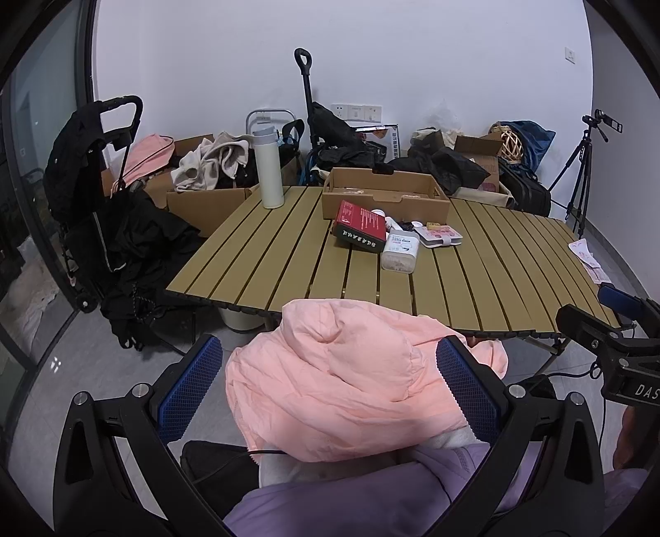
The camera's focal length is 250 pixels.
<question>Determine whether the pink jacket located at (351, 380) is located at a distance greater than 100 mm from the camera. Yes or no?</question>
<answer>Yes.</answer>
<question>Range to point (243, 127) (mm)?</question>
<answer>1221 mm.</answer>
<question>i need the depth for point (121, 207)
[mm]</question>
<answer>681 mm.</answer>
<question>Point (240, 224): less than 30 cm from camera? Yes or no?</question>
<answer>No.</answer>
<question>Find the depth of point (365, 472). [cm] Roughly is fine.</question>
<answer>22 cm.</answer>
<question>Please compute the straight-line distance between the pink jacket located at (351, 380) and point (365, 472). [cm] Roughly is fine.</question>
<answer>12 cm.</answer>
